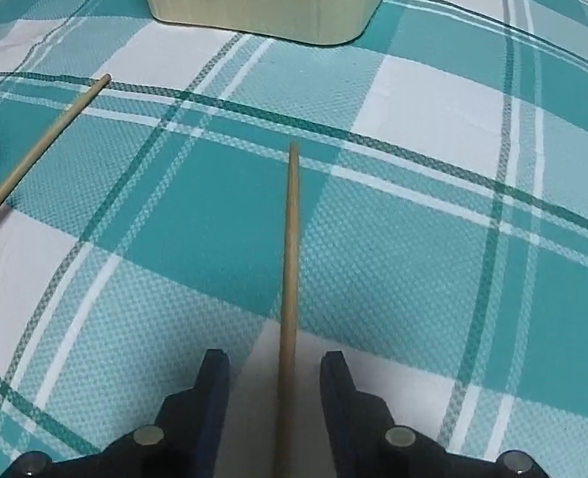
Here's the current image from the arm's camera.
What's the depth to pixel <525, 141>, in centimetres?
Approximately 18.7 cm.

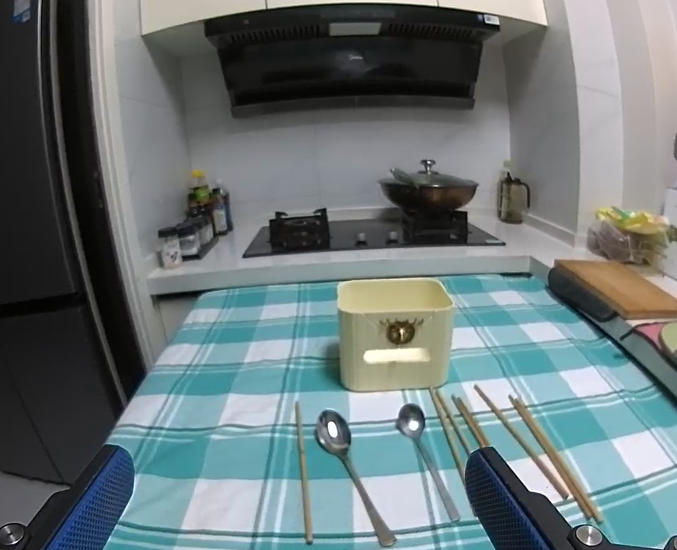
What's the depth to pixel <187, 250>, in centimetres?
Approximately 108.4 cm.

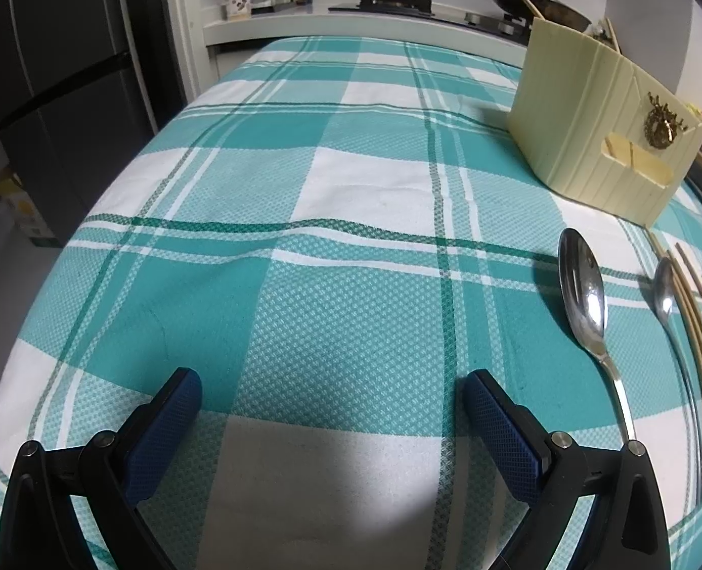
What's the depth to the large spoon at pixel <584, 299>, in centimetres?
Approximately 11.8 cm.

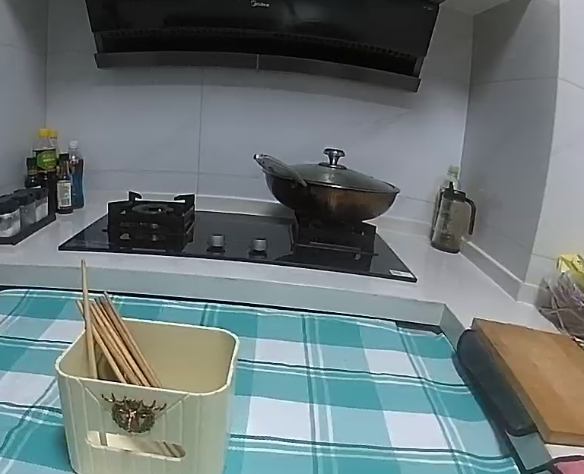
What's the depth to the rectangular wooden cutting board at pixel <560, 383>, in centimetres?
Approximately 56.6 cm.

